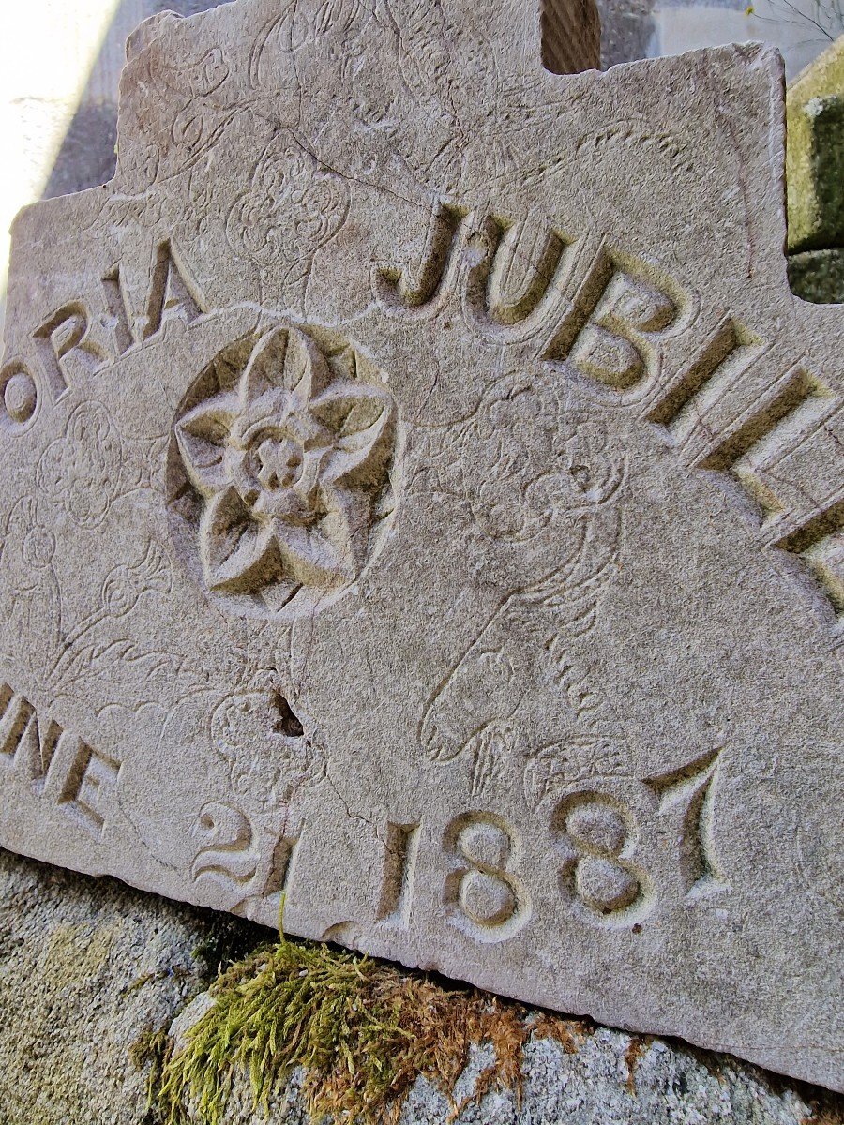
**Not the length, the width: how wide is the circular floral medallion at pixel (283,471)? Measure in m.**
0.145

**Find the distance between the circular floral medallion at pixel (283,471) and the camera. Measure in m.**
0.606

